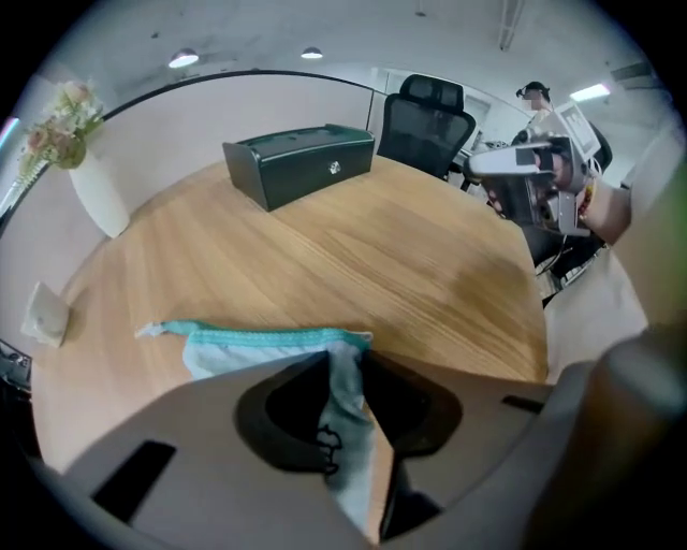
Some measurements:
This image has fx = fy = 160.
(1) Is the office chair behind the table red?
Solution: No, the office chair is black.
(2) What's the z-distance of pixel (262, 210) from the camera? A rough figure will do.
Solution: 205 mm
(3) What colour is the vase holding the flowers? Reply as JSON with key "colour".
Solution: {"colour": "white"}
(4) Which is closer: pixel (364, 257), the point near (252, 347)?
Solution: the point near (252, 347)
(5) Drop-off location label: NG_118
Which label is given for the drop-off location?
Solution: NG_118
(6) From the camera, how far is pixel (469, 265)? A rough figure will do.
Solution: 177 mm
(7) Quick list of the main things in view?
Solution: Table, box, vase of flowers, cloth, office chair, gripper, person
